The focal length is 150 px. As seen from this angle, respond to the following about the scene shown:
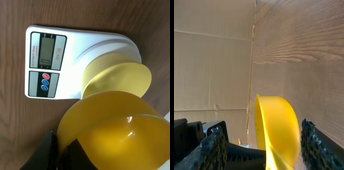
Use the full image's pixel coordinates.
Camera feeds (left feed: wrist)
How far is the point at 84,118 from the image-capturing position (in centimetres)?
7.8

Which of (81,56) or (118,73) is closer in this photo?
(118,73)

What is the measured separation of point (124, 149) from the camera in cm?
11.5

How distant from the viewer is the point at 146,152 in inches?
4.54

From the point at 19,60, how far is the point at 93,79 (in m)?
0.135

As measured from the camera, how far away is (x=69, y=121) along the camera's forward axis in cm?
8.3

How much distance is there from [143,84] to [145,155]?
16.7 cm

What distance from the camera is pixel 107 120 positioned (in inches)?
2.91

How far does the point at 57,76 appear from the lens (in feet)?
0.932

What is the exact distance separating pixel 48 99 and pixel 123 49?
191 millimetres

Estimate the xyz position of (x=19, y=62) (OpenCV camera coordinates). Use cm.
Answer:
(-11.7, -4.0, 26.0)

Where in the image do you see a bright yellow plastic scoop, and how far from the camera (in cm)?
[122, 134], 11.2 cm

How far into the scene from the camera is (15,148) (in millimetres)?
460

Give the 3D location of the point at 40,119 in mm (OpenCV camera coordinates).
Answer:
(-117, 91, 393)

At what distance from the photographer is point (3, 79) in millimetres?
273

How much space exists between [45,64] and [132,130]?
193 millimetres

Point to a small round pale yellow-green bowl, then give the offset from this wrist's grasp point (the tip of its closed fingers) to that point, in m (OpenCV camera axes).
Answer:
(120, 80), offset (0.070, -0.040, 0.152)

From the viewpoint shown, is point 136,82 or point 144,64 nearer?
point 136,82

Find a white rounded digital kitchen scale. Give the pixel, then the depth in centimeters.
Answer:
[72,52], 25.6 centimeters

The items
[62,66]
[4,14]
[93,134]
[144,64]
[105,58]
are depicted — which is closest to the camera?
[93,134]
